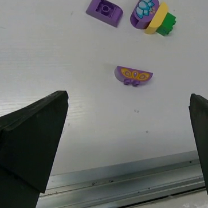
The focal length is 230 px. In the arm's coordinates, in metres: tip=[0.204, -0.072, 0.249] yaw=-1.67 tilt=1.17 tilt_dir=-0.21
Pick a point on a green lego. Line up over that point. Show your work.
Green lego: at (167, 24)
Going straight down, the gripper lands at: (95, 120)
Error right in the picture ≈ 0.118 m
Error up in the picture ≈ 0.176 m
Picture right, in the arm's axes = (cos(yaw), sin(yaw)) = (cos(-1.67), sin(-1.67)) = (-0.099, -0.995)
Picture up, in the arm's axes = (-sin(yaw), cos(yaw)) = (0.995, -0.099)
Move = error right · picture right + error up · picture up = 0.118 · (-0.099, -0.995) + 0.176 · (0.995, -0.099) = (0.163, -0.135) m
Goal = tip + move = (0.204, -0.072) + (0.163, -0.135) = (0.367, -0.207) m
Distance to move = √(0.163² + (-0.135)²) = 0.212 m
Lined up to begin with (within 0.02 m)? 0.212 ≥ 0.02, so no
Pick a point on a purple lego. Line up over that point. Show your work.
Purple lego: at (105, 11)
Going straight down, the gripper lands at: (95, 120)
Error right in the picture ≈ 0.003 m
Error up in the picture ≈ 0.191 m
Picture right, in the arm's axes = (cos(yaw), sin(yaw)) = (cos(-1.67), sin(-1.67)) = (-0.099, -0.995)
Picture up, in the arm's axes = (-sin(yaw), cos(yaw)) = (0.995, -0.099)
Move = error right · picture right + error up · picture up = 0.003 · (-0.099, -0.995) + 0.191 · (0.995, -0.099) = (0.190, -0.022) m
Goal = tip + move = (0.204, -0.072) + (0.190, -0.022) = (0.394, -0.094) m
Distance to move = √(0.190² + (-0.022)²) = 0.191 m
Lined up to begin with (within 0.02 m)? 0.191 ≥ 0.02, so no
